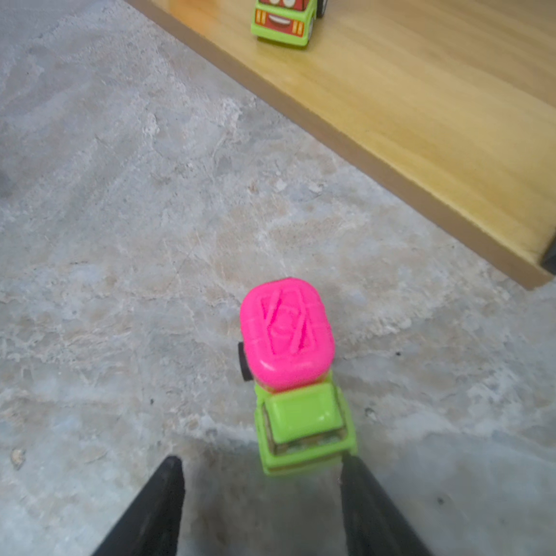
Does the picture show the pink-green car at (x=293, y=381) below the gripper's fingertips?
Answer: no
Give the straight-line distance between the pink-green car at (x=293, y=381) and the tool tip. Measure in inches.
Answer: 1.2
